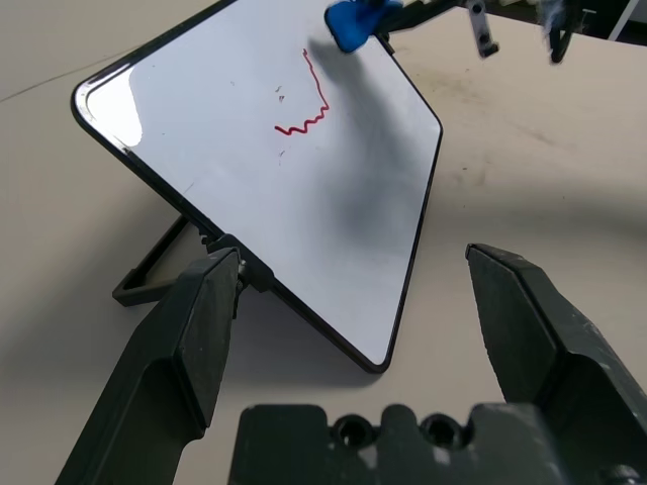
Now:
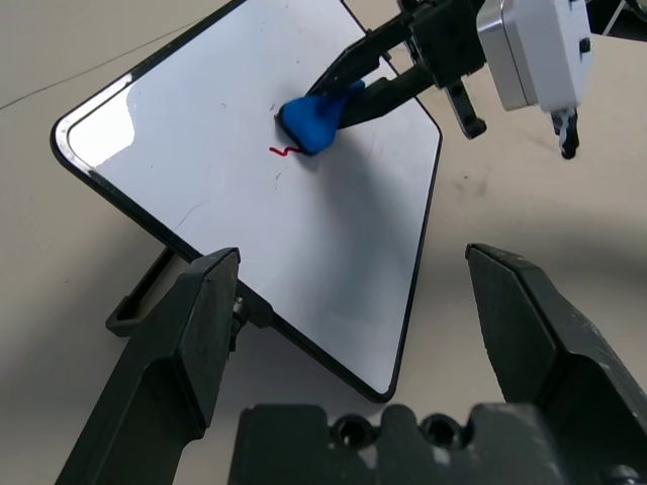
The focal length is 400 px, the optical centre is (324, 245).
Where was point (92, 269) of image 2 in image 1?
[100, 243]
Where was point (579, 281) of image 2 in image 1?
[573, 268]
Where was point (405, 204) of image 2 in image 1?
[405, 190]
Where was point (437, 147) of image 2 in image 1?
[437, 140]
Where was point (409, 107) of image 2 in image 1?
[411, 97]
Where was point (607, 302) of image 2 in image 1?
[599, 288]
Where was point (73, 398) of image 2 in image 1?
[80, 359]
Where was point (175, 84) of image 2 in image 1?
[187, 60]
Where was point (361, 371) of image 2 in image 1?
[358, 341]
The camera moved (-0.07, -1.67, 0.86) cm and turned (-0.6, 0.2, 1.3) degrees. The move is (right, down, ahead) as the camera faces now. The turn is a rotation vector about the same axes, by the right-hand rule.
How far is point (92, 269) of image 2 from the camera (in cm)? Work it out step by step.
Match in image 1: (100, 243)
Lens distortion: small
Without the rotation = (100, 243) rotated by (0.6, -0.2, -1.3) degrees = (98, 244)
Parallax in y = 244 - 269 = -25 px
Pixels from centre = 244 - 245 = -1 px
Depth = (focal length * move down - pixels from centre * move ahead) / parallax = (400 * (-1.67) - (-1) * 0.86) / (-25) = (-668 - (-0.86)) / (-25) = -667.14 / (-25) = 26.7 cm
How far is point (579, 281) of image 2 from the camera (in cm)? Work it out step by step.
Match in image 1: (573, 268)
Lens distortion: small
Without the rotation = (573, 268) rotated by (0.6, -0.2, -1.3) degrees = (571, 258)
Parallax in y = 258 - 281 = -23 px
Pixels from centre = 258 - 245 = 13 px
Depth = (focal length * move down - pixels from centre * move ahead) / parallax = (400 * (-1.67) - 13 * 0.86) / (-23) = (-668 - 11.18) / (-23) = -679.18 / (-23) = 29.5 cm
